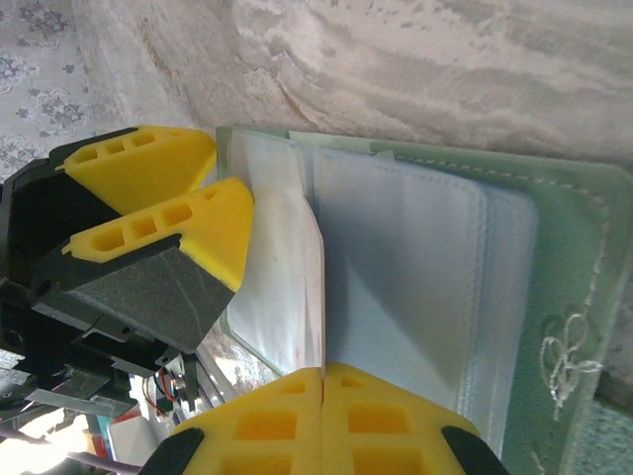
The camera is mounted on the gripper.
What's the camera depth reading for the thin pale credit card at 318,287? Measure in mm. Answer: 120
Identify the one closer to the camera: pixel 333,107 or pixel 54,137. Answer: pixel 333,107
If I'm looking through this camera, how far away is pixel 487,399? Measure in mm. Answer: 83
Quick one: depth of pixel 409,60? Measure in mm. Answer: 88
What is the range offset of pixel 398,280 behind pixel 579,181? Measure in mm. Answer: 34
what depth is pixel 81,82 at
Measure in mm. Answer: 548
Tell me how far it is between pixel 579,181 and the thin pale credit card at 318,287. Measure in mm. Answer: 75
